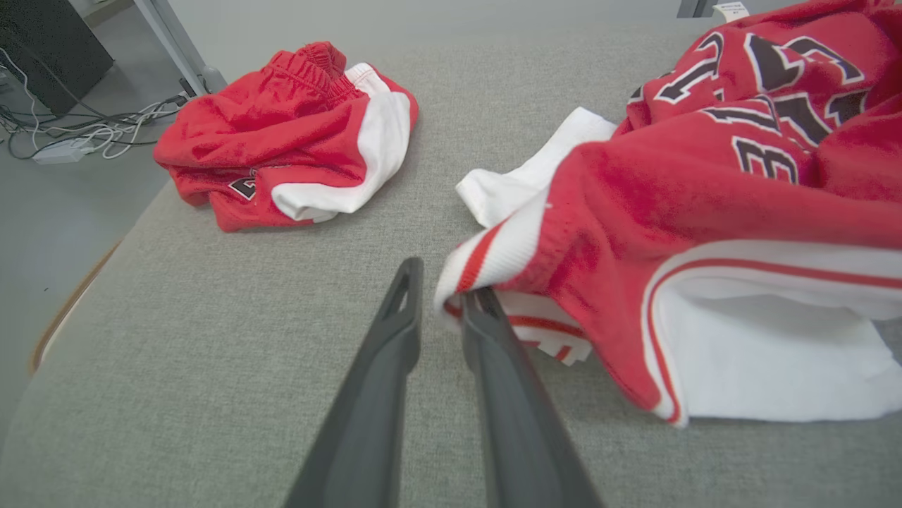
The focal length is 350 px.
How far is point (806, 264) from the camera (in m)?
0.111
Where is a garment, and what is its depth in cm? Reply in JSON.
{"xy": [283, 149], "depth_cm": 21.7}
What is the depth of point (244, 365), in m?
0.172
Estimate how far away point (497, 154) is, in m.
0.231
